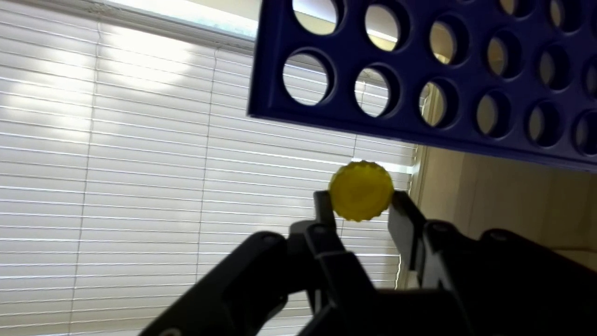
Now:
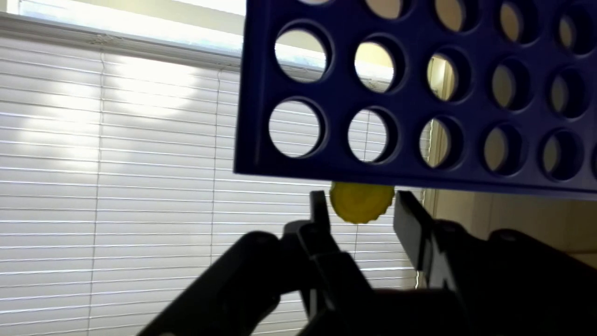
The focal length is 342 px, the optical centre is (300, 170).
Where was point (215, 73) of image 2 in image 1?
[212, 51]
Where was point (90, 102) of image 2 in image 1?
[84, 72]
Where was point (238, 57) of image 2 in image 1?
[235, 36]
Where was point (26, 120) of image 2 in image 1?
[17, 85]
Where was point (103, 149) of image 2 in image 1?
[95, 119]
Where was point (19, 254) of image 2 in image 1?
[4, 221]
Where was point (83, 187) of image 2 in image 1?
[73, 157]
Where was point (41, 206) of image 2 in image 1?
[29, 174]
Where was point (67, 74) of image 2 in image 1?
[61, 42]
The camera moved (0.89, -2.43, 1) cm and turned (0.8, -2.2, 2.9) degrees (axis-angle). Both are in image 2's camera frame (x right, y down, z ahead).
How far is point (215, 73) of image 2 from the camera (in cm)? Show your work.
Same point in image 1: (212, 51)
Lens distortion: small
Without the rotation = (212, 51) rotated by (-0.8, 2.2, -2.9) degrees = (221, 62)
Parallax in y = 62 − 73 = -11 px
Pixels from centre = 62 − 170 = -108 px
Depth = (focal length × move down − pixels from centre × move ahead) ÷ parallax = (342 × (-2.43) − (-108) × 1) ÷ (-11) = (-831.06 − (-108)) ÷ (-11) = -723.06 ÷ (-11) = 65.7 cm
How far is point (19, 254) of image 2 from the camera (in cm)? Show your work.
Same point in image 1: (4, 221)
Lens distortion: small
Without the rotation = (4, 221) rotated by (-0.8, 2.2, -2.9) degrees = (29, 238)
Parallax in y = 238 − 254 = -16 px
Pixels from centre = 238 − 170 = 68 px
Depth = (focal length × move down − pixels from centre × move ahead) ÷ parallax = (342 × (-2.43) − 68 × 1) ÷ (-16) = (-831.06 − 68) ÷ (-16) = -899.06 ÷ (-16) = 56.2 cm
